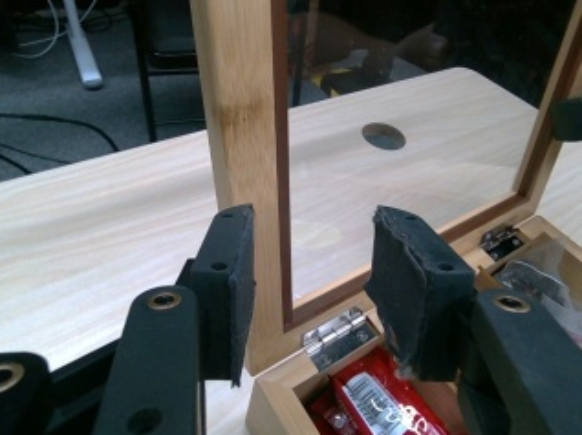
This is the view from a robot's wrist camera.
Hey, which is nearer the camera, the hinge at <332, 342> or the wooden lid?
The wooden lid.

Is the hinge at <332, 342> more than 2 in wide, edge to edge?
No.

